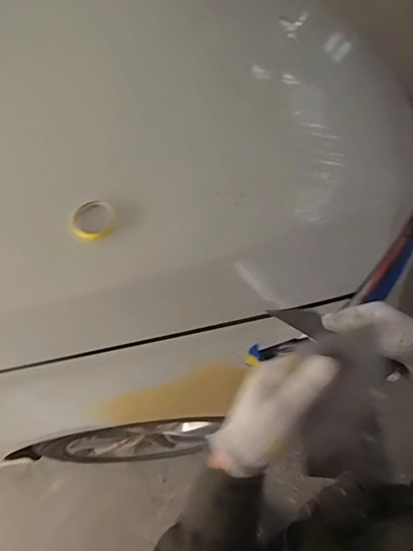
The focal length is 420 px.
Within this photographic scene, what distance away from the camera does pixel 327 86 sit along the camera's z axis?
1.681 metres

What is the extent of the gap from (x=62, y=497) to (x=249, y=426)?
4.463 ft

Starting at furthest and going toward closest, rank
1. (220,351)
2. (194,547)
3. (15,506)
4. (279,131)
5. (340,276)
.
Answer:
(279,131) > (15,506) > (340,276) > (220,351) > (194,547)

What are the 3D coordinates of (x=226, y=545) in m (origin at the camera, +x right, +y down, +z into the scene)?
(0.017, 0.219, 0.339)

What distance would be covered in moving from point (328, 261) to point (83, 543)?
1.210 metres

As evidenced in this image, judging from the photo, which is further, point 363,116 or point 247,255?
point 363,116

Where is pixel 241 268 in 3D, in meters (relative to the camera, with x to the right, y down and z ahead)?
(0.094, -0.019, 1.134)

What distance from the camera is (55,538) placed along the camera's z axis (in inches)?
54.15

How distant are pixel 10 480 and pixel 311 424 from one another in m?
1.451

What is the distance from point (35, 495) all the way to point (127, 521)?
12.99 inches

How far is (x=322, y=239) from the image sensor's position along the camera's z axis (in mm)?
982

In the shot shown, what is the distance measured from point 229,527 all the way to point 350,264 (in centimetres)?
73.9

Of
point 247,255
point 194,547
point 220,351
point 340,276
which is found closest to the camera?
point 194,547

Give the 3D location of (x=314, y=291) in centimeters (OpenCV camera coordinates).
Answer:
(27.7, 4.2, 107.2)

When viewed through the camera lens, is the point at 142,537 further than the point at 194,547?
Yes

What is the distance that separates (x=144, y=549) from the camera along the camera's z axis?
4.481 feet

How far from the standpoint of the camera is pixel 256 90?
2.019 metres

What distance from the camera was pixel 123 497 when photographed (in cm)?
143.6

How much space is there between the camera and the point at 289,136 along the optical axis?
1911 mm

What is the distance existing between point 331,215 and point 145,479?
1.106 m

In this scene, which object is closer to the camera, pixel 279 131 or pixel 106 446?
pixel 106 446

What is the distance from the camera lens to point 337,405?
14.56 inches

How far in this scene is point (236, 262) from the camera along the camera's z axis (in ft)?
3.705
